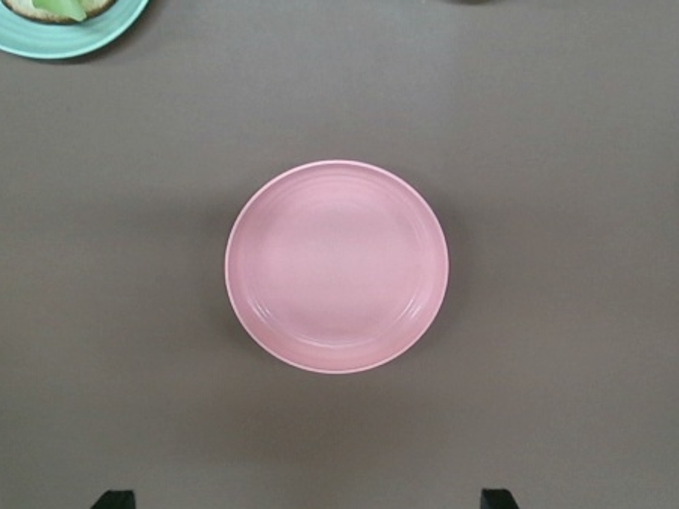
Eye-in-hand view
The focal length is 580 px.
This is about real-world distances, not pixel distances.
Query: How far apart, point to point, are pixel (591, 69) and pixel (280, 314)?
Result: The estimated distance from pixel (280, 314) to pixel (591, 69) is 35.1 cm.
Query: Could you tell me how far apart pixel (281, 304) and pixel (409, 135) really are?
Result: As the crow flies, pixel (281, 304) to pixel (409, 135) is 19.3 cm.
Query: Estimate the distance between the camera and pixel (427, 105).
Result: From the viewpoint of this photo, pixel (427, 105) is 50.8 cm away.
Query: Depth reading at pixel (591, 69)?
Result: Measured from the camera, pixel (591, 69) is 50.3 cm away.
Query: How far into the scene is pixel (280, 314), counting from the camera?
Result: The distance between the lens and pixel (280, 314) is 55.1 cm.
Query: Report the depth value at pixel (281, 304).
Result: Pixel (281, 304) appears at a camera distance of 54.9 cm.
